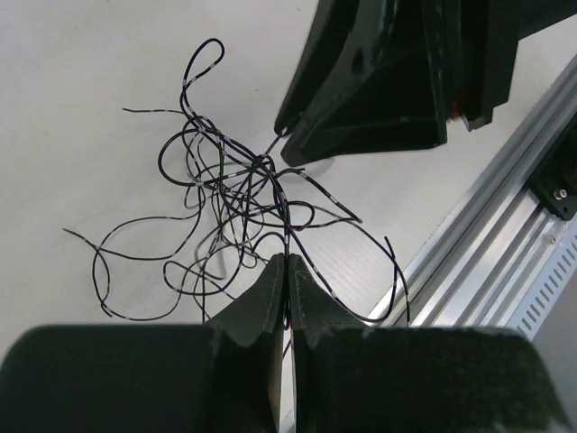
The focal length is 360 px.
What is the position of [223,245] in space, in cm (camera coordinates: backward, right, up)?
(-30.6, -4.7, -1.8)

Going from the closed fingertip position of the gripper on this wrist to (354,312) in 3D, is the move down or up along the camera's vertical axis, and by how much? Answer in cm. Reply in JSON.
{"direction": "down", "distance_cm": 6.6}

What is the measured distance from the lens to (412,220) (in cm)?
35.4

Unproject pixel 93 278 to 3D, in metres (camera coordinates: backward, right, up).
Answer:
(-0.280, -0.145, -0.042)

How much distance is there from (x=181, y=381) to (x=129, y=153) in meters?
0.30

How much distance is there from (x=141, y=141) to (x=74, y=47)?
0.09 metres

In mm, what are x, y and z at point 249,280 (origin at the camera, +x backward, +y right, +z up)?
(-309, -24, -49)

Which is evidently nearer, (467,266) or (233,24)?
(233,24)

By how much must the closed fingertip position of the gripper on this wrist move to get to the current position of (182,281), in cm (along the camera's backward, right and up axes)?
(-14.6, -7.7, -3.1)

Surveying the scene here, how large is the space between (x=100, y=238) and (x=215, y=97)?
0.16 m

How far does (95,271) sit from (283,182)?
0.17 metres

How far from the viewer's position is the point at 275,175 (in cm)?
32.3

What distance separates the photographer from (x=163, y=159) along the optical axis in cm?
30.0

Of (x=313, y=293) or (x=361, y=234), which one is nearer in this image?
(x=313, y=293)

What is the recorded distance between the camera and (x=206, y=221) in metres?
0.30

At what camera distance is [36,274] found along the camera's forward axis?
0.27m

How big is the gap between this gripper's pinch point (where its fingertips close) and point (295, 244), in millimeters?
173

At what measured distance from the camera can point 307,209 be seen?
0.33 meters

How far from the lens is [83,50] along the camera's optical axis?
0.958ft

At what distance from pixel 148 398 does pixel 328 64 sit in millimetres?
165

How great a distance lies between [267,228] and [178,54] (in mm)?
174

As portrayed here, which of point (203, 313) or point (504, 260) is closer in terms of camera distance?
point (203, 313)

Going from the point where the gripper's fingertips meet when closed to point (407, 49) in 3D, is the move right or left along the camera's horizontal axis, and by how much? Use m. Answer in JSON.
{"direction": "right", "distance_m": 0.047}

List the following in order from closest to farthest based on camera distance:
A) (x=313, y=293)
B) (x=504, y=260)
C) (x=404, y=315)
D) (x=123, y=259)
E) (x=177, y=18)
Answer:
(x=313, y=293), (x=123, y=259), (x=177, y=18), (x=404, y=315), (x=504, y=260)

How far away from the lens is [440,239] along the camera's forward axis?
0.36m

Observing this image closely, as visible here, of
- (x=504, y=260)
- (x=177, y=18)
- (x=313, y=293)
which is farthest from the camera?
(x=504, y=260)

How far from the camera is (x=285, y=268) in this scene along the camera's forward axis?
0.460 ft
